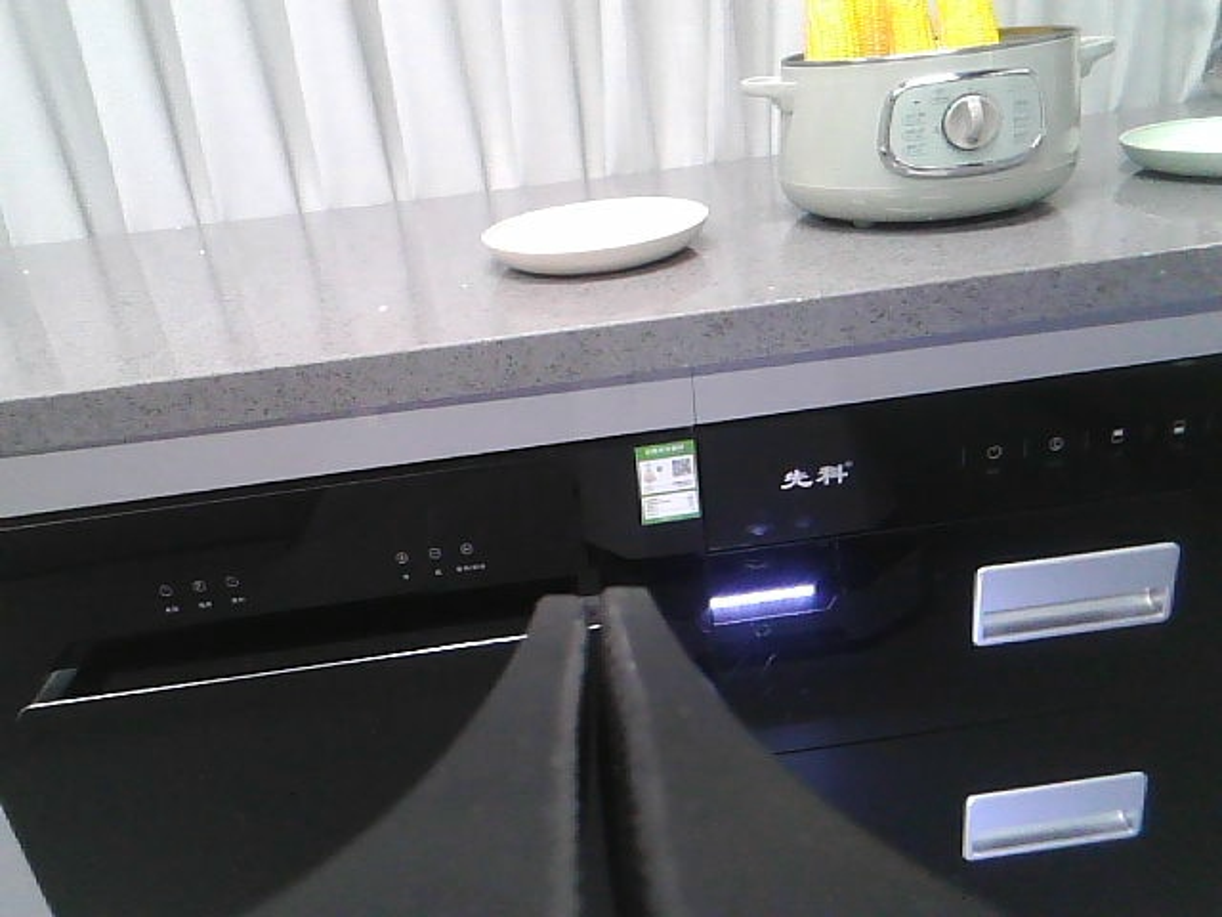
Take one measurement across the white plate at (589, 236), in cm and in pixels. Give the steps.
Real span ≈ 17.2 cm
Edge pixels: (491, 249), (703, 223)
Span in pixels = sqrt((703 - 491)^2 + (249 - 223)^2) = 214 px
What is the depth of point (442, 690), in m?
0.748
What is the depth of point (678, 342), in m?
0.654
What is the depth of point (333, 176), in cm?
121.8
